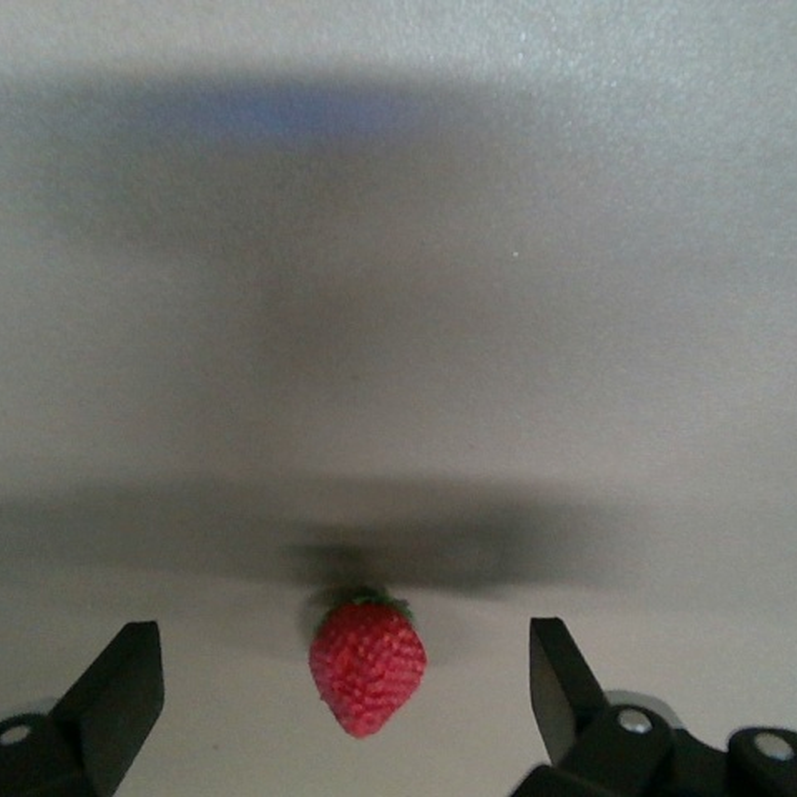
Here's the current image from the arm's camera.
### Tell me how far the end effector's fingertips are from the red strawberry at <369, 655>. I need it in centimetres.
0.8 cm.

